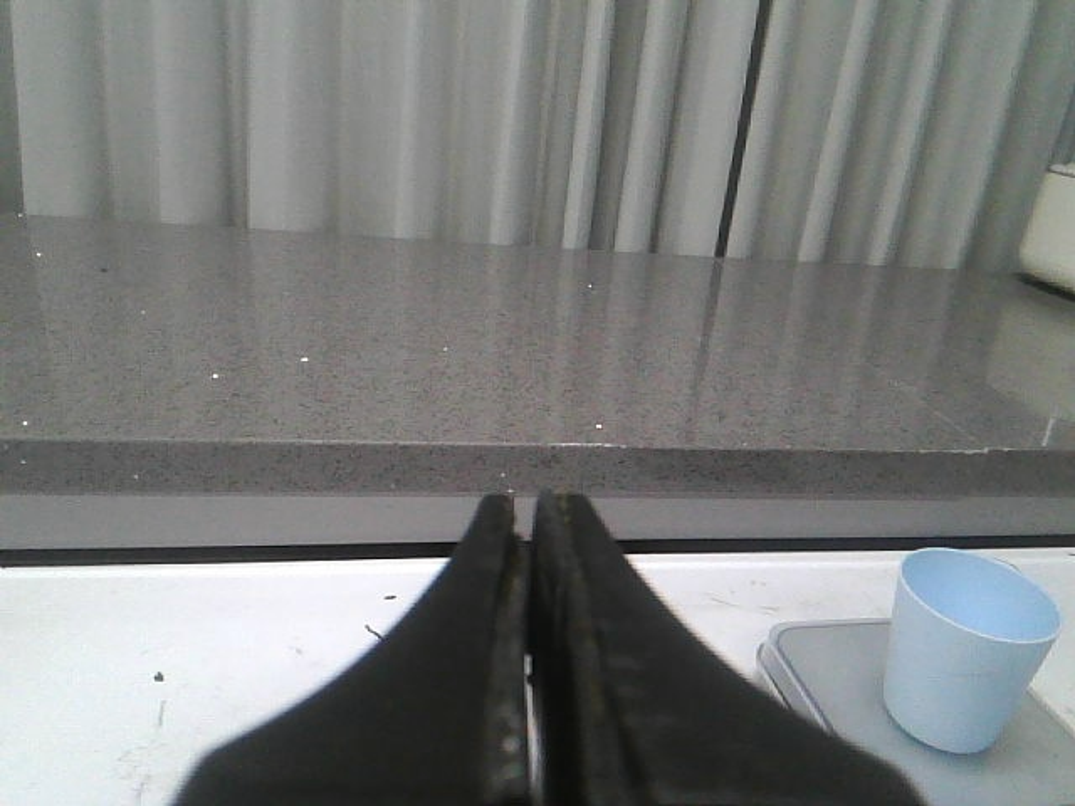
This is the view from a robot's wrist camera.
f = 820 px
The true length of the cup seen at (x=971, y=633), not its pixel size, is 0.102 m.
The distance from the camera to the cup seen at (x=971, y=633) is 0.392 m.
